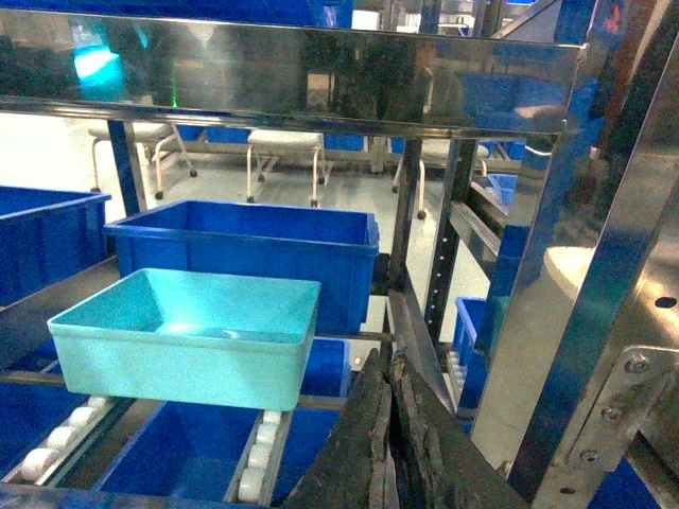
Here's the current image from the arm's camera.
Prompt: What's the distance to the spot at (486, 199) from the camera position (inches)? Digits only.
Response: 34.5

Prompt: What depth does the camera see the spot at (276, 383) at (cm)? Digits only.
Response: 53.4

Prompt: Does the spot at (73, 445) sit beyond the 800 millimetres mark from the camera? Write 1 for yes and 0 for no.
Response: 0

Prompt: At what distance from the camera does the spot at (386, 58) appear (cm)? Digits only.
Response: 18.2

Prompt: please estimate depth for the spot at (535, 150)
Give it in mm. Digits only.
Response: 215

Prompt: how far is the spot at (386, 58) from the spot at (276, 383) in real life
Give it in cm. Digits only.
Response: 43.8

